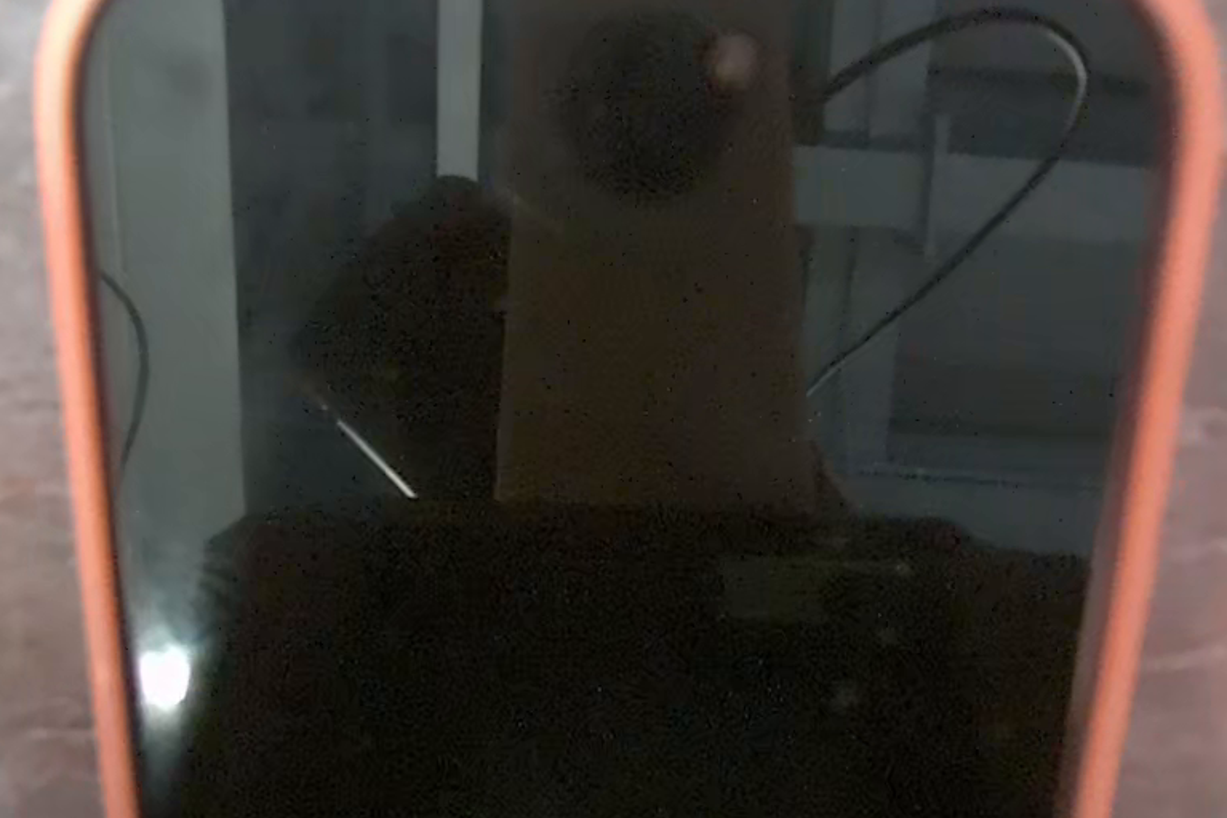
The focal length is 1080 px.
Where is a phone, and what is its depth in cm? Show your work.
Location: (627, 244)
Edges: (91, 649), (1136, 649)
Size in the image = 1136 - 91 = 1045 px
Real size ≈ 7.7 cm
Distance from the camera = focal length * real size / size in the image = 1080 * 7.7 / 1045 = 8.0 cm
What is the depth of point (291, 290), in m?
0.07
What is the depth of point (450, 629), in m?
0.08
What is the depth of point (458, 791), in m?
0.08
